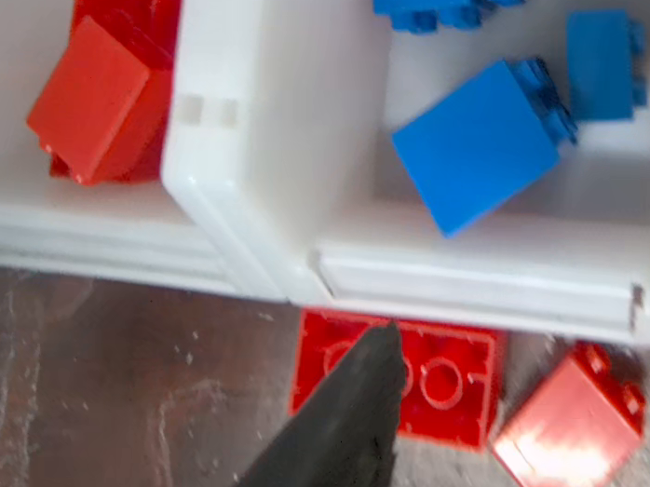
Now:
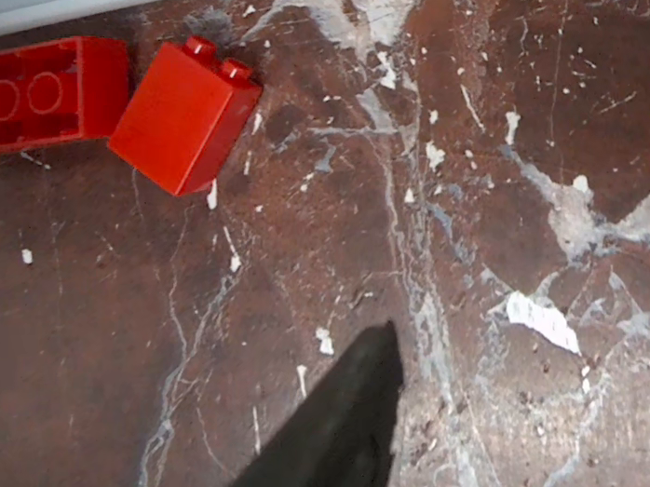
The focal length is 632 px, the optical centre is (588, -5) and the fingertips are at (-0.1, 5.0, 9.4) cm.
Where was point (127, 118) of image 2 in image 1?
[514, 431]
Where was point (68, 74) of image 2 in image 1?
[474, 373]
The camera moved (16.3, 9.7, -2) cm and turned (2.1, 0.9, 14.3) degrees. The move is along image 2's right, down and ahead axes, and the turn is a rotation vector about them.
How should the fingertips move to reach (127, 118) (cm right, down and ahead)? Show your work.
In image 1: (514, 431)
Lens distortion: small
Corrected for the turn = (514, 431) rotated by (-2.1, -0.9, -14.3) degrees = (618, 472)
Shift in x = 618 − 127 = 491 px
Pixels from centre = 618 − 588 = 30 px
Depth = (focal length × move right − pixels from centre × move ahead) ÷ shift = (632 × 16.3 − 30 × (-2)) ÷ 491 = (10301.6 − (-60)) ÷ 491 = 10361.6 ÷ 491 = 21.1 cm
Right of the camera ≈ -15.4 cm
Down from the camera ≈ 3.8 cm
From the fingertips = (right, down, depth) − fingertips = (-15.4, 3.8, 21.1) − (-0.1, 5.0, 9.4) = (-15.3, -1.2, 11.7) cm
Would closing now pinch that exact spot? no
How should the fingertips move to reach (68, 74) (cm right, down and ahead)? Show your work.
In image 1: (474, 373)
Lens distortion: small
Corrected for the turn = (474, 373) rotated by (-2.1, -0.9, -14.3) degrees = (563, 424)
Shift in x = 563 − 68 = 495 px
Pixels from centre = 563 − 588 = -25 px
Depth = (focal length × move right − pixels from centre × move ahead) ÷ shift = (632 × 16.3 − (-25) × (-2)) ÷ 495 = (10301.6 − 50) ÷ 495 = 10251.6 ÷ 495 = 20.7 cm
Right of the camera ≈ -17.1 cm
Down from the camera ≈ 2.4 cm
From the fingertips = (right, down, depth) − fingertips = (-17.1, 2.4, 20.7) − (-0.1, 5.0, 9.4) = (-17.0, -2.6, 11.3) cm
Would closing now pinch that exact spot? no
